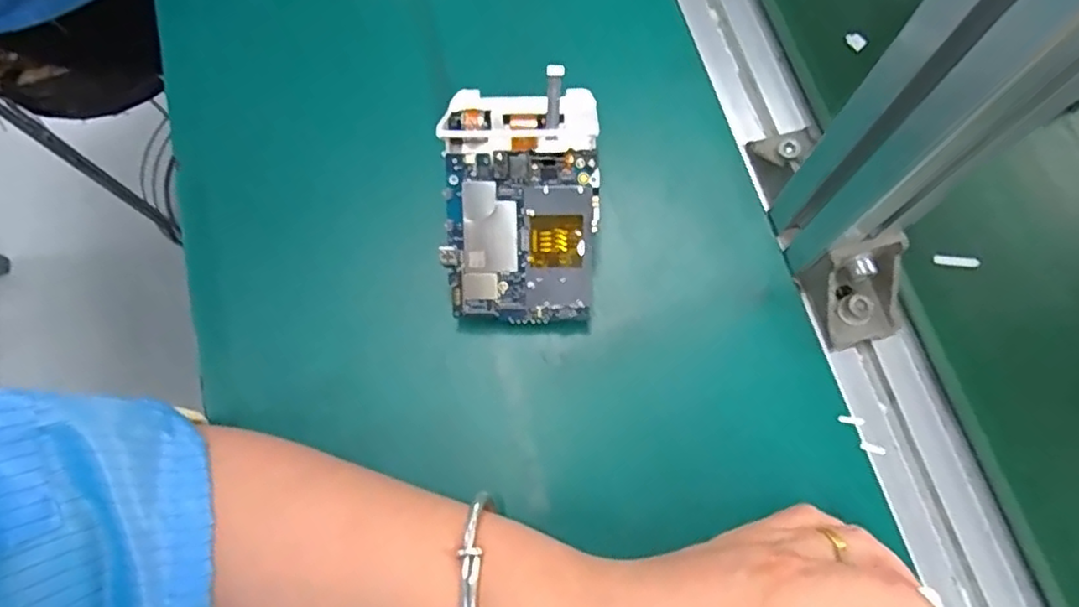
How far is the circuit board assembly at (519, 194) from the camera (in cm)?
30.4
